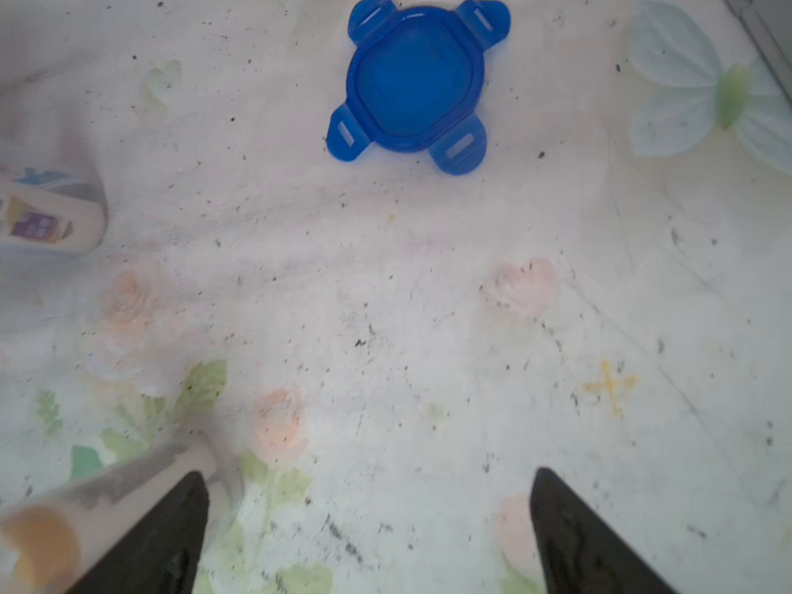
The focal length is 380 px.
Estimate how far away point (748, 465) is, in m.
0.191
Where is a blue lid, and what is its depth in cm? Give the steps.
Pixel: (416, 67)
Edge pixels: (349, 67), (480, 92)
Size in pixels = sqrt((480 - 349)**2 + (92 - 67)**2) = 133 px
Physical size ~ 8.7 cm
Depth = focal length * physical size / size in pixels = 380 * 8.7 / 133 = 24.9 cm
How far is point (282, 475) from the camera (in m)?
0.254
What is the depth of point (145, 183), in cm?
30.0
